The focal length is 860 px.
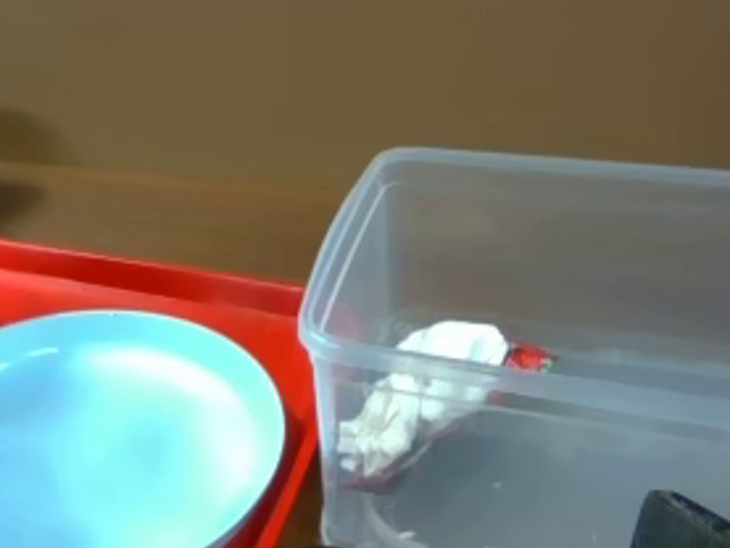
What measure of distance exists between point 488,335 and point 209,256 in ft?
0.714

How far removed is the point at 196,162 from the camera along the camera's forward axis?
65.8 centimetres

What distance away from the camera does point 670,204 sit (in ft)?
1.366

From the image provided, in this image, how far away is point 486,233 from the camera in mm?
435

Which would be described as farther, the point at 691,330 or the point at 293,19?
the point at 293,19

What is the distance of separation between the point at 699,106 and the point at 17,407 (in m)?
0.452

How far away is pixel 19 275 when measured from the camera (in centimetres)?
50.6

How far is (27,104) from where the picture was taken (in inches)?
25.94

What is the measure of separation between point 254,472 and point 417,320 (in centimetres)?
13.5

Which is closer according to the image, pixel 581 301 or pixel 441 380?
pixel 441 380

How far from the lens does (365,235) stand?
1.176ft

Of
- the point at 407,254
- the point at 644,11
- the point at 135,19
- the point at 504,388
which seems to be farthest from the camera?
the point at 135,19

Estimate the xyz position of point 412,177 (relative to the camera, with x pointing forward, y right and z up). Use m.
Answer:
(0.421, 0.021, 0.047)

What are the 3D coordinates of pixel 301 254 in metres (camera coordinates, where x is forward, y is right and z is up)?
(0.552, -0.042, 0.013)

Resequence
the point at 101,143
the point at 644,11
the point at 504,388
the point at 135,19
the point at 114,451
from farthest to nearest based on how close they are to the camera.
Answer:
the point at 101,143, the point at 135,19, the point at 644,11, the point at 114,451, the point at 504,388

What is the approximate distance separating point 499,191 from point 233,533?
20.2cm

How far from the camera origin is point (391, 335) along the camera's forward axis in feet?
1.450

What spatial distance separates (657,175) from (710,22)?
0.192 m

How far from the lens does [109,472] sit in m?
0.361

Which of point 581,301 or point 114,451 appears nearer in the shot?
point 114,451

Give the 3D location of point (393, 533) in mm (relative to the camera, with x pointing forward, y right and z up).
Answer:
(329, 9, -96)

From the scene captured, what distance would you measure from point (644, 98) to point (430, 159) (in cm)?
22.6

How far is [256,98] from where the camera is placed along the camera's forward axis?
0.624m
